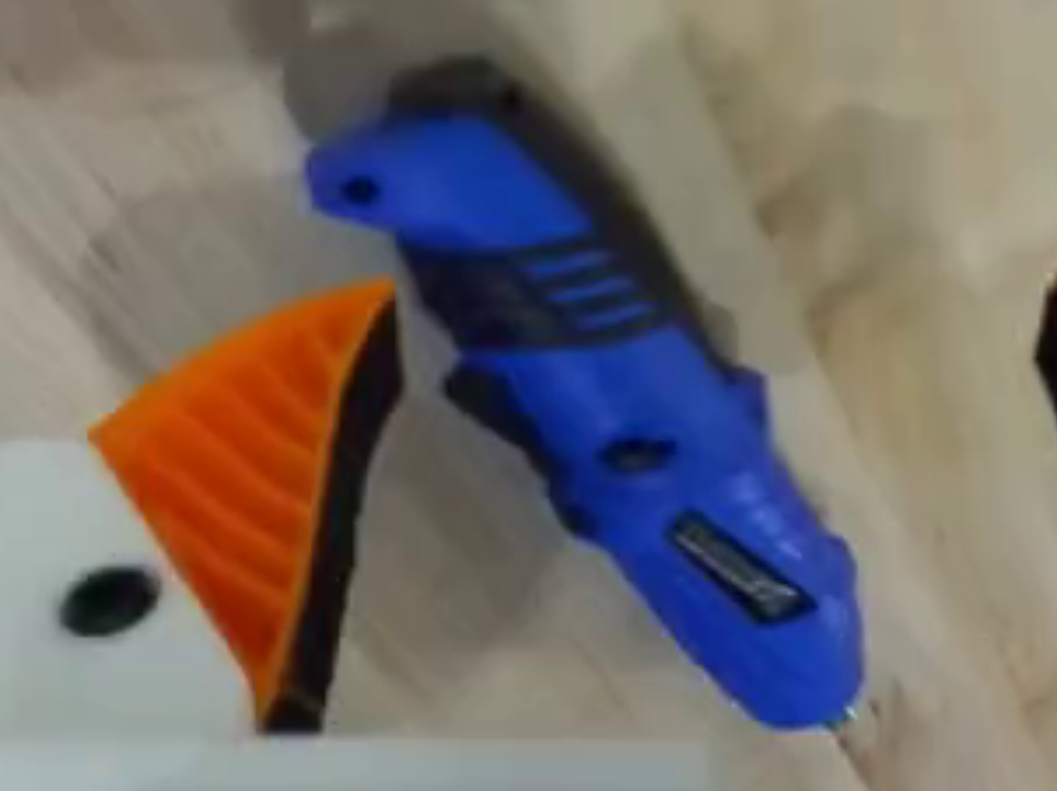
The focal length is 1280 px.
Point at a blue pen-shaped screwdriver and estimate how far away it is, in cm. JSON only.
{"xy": [589, 428], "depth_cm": 27.1}
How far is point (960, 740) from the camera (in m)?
0.425
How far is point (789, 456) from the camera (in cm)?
34.7
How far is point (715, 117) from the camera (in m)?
0.294
